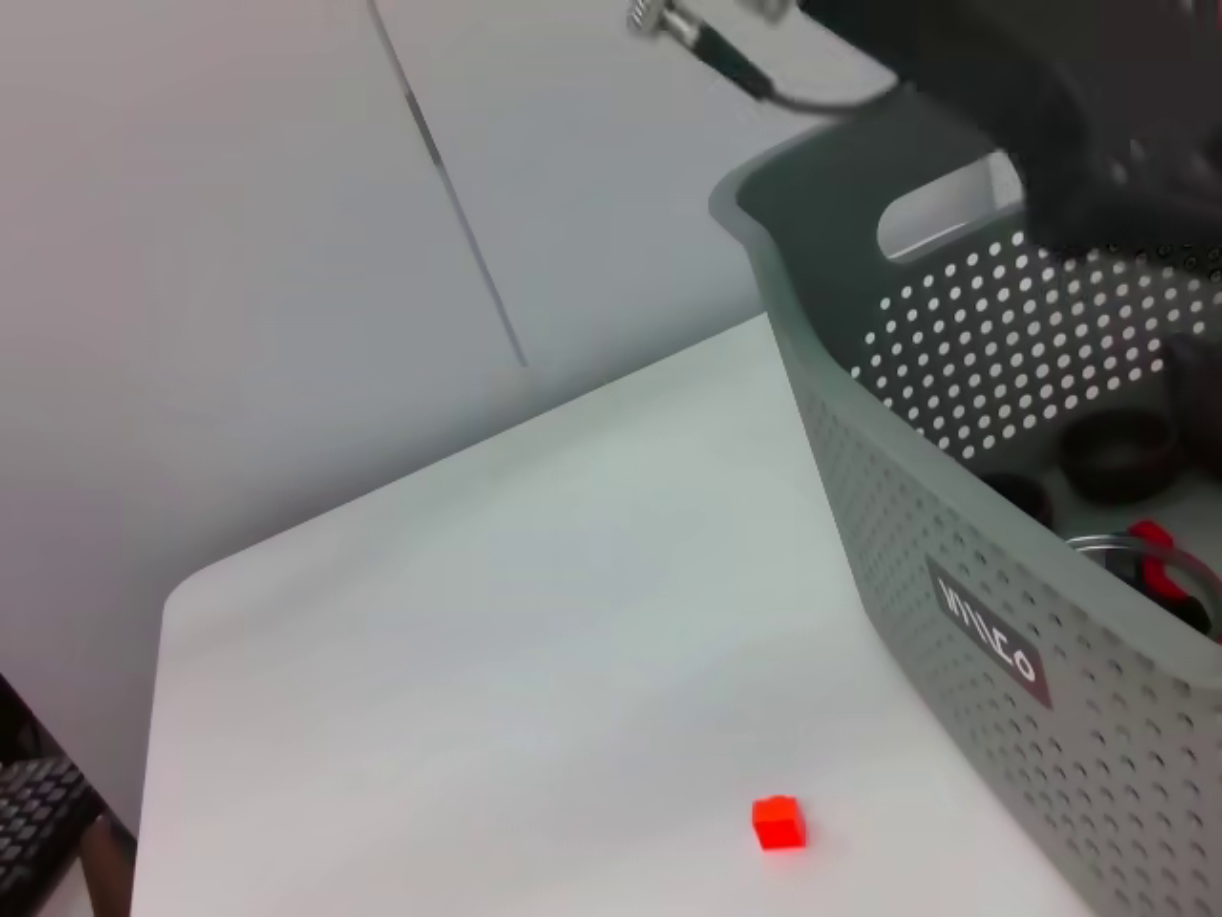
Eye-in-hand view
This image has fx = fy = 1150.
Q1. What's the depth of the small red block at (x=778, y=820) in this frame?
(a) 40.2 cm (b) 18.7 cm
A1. (a) 40.2 cm

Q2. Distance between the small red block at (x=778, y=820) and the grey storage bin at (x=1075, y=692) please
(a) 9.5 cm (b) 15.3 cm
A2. (b) 15.3 cm

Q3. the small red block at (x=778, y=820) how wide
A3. 1.7 cm

